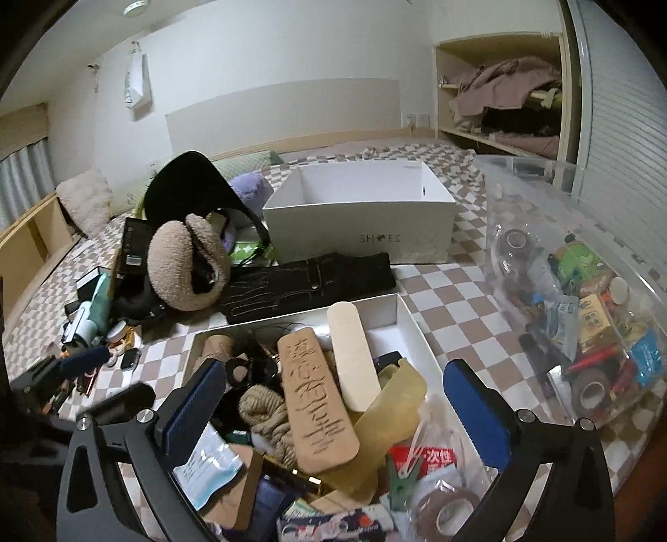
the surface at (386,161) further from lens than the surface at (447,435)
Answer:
Yes
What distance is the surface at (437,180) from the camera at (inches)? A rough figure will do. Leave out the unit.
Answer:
17
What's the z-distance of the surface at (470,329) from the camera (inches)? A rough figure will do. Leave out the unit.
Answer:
12
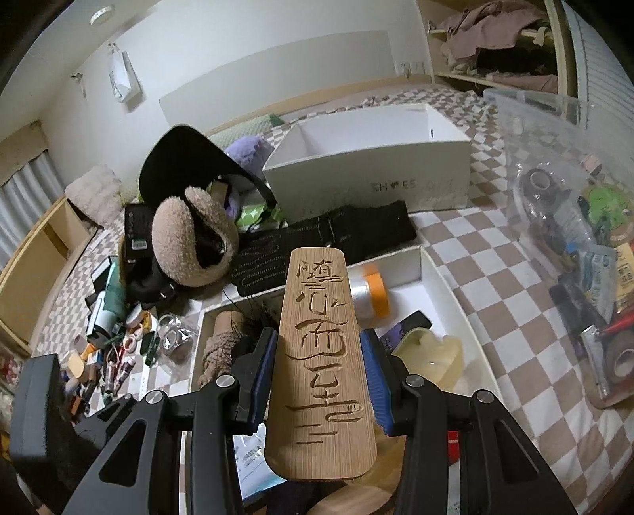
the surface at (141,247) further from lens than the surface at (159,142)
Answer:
Yes
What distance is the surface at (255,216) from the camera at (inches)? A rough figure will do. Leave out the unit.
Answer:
16
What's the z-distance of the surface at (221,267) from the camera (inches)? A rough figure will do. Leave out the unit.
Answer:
14
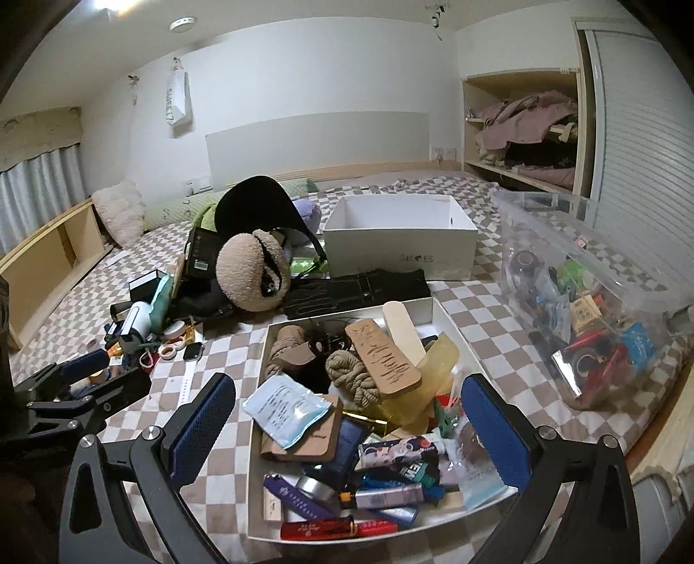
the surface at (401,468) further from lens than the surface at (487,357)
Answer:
No
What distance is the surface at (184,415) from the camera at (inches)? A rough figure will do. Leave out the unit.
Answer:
3
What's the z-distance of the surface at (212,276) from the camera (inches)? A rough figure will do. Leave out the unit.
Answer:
19
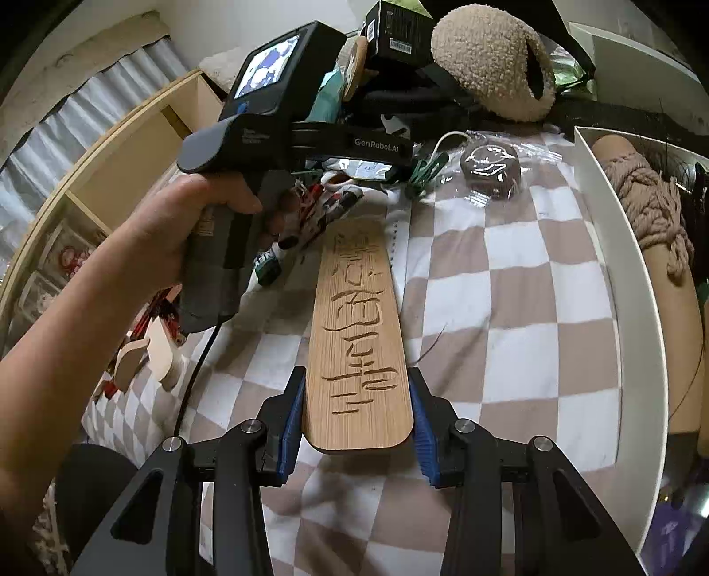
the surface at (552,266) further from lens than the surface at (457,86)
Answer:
No
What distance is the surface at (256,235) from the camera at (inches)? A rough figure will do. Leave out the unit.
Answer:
7
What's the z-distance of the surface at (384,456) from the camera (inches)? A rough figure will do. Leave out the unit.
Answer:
5
